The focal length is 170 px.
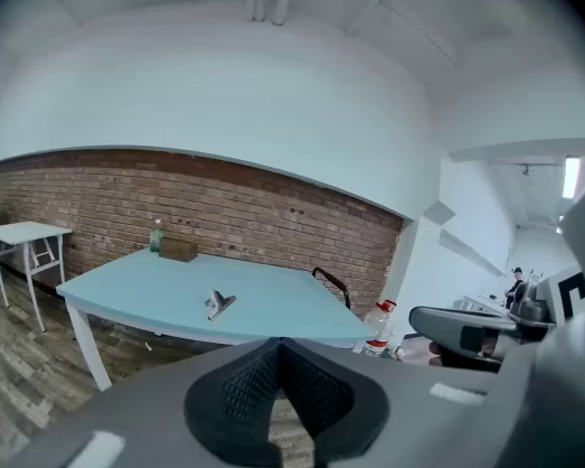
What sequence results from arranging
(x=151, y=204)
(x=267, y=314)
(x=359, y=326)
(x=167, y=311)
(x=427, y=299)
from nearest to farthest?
(x=167, y=311)
(x=267, y=314)
(x=359, y=326)
(x=151, y=204)
(x=427, y=299)

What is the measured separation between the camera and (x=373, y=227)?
1449mm

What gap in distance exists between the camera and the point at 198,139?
0.90 metres

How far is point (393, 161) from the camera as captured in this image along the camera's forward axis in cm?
127.3

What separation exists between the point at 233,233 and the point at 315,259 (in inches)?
26.13

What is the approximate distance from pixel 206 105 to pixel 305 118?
0.65 m

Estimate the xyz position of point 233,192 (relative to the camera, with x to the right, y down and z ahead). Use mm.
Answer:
(-402, -295, 1112)

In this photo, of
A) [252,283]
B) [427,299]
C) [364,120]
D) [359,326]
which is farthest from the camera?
[427,299]

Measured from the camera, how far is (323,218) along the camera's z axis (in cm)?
131.1

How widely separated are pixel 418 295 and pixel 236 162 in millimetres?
2032

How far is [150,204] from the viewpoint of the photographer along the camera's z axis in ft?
3.14

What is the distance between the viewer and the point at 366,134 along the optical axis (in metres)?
1.19

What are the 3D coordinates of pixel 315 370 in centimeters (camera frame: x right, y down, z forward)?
(1.2, 6.4, 6.5)

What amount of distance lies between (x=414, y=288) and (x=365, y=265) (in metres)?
0.60

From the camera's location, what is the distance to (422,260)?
4.675 feet

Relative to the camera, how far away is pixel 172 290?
523 mm

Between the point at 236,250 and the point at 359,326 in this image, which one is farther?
the point at 236,250

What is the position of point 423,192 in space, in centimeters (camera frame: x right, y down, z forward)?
(123.3, -42.1, 139.6)

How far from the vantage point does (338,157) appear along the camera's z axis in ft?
3.77

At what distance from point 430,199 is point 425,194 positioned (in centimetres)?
9.5

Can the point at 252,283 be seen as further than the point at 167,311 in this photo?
Yes

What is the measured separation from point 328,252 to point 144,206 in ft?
4.69
